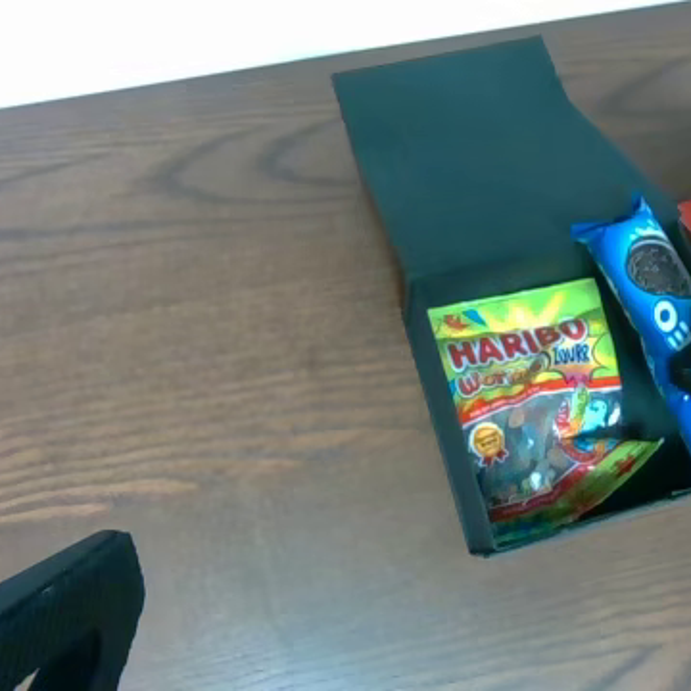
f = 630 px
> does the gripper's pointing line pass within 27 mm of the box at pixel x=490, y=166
No
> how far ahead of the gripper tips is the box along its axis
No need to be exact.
~431 mm
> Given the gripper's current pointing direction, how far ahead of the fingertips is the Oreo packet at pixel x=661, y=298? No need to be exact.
~274 mm
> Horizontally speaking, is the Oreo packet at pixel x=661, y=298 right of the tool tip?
Yes
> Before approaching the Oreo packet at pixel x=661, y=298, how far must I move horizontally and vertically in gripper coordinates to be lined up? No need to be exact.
142 mm to the right / 65 mm down
